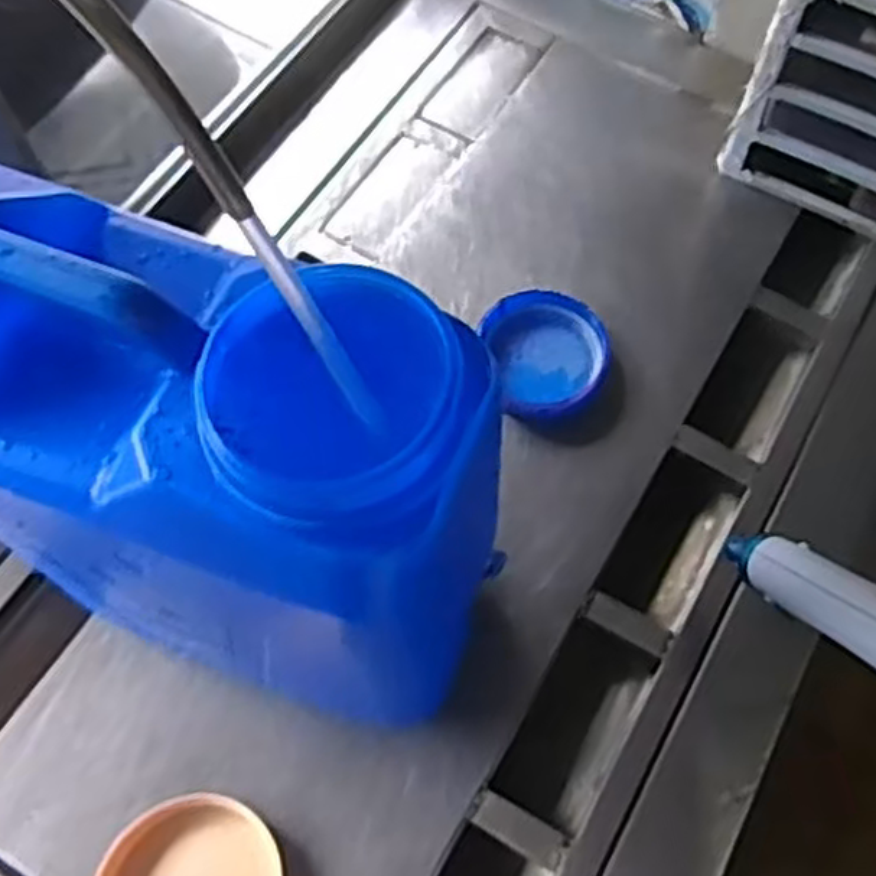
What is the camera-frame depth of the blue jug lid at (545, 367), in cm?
92.5
